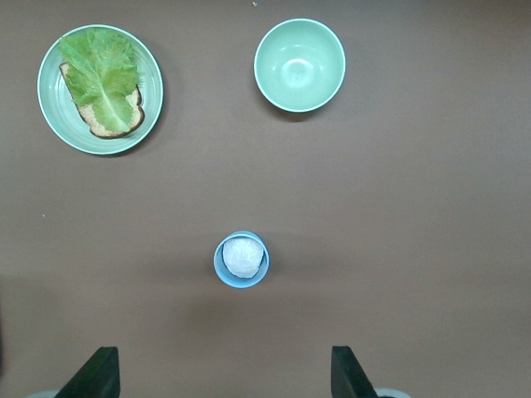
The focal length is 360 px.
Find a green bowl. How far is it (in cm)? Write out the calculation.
Pixel: (299, 56)
Opposite edges: (300, 19), (300, 111)
Apparent span = 111 − 19 = 92 px
Physical span ≈ 13.4 cm
Distance = focal length × physical span ÷ apparent span = 360 × 13.4 ÷ 92 = 52.4 cm
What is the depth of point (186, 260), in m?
0.62
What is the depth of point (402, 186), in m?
0.60
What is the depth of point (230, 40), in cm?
57.8
